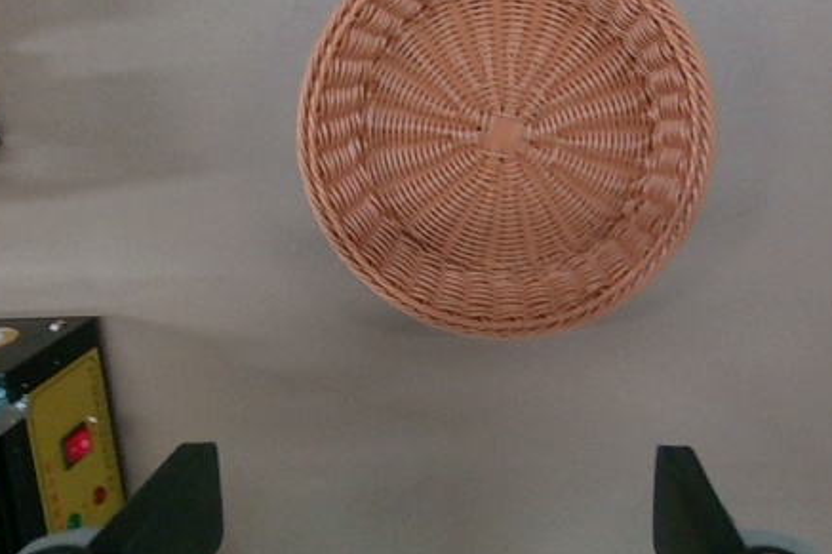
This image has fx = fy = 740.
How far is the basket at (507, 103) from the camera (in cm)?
51.5
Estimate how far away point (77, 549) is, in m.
0.109
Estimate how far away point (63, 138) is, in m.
0.578
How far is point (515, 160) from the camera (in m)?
0.563
